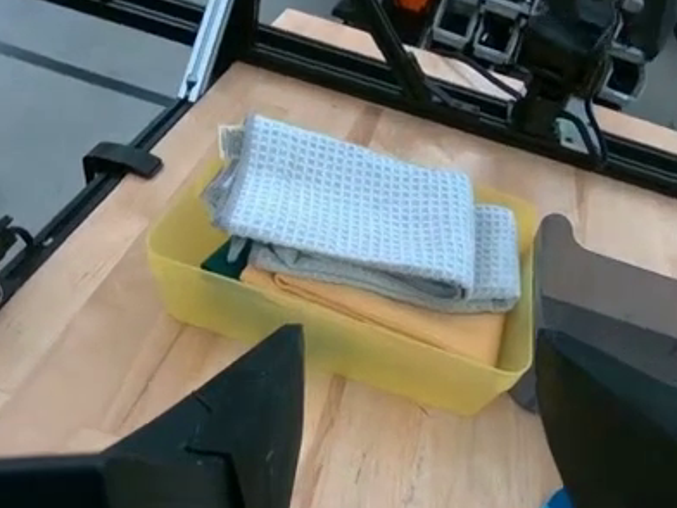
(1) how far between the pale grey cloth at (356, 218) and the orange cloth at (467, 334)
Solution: It comes to 112 millimetres.
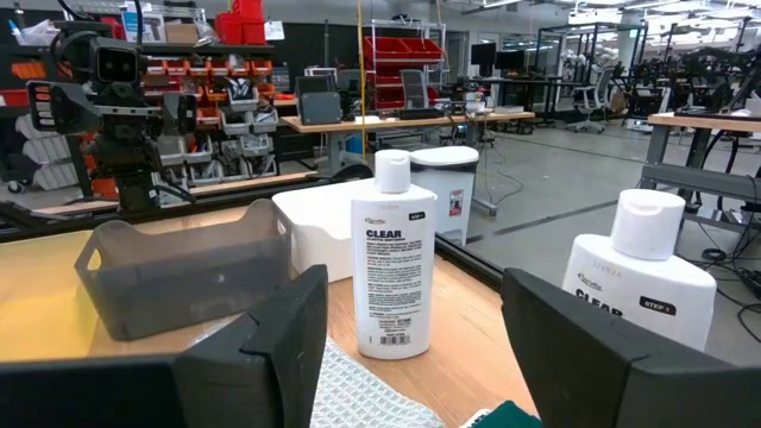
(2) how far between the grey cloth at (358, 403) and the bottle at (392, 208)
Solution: It comes to 149 millimetres.
